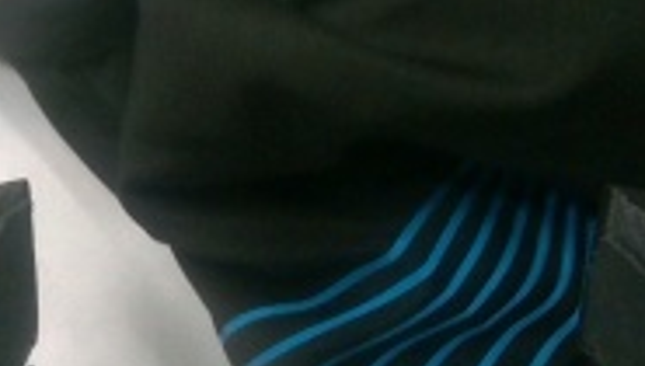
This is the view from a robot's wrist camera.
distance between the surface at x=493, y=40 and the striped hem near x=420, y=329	5.3 cm
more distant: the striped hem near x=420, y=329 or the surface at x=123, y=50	The surface at x=123, y=50
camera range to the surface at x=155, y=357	15.8 cm
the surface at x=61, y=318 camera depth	16.2 cm
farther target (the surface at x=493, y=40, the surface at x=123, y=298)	The surface at x=123, y=298
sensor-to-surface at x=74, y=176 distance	18.6 cm
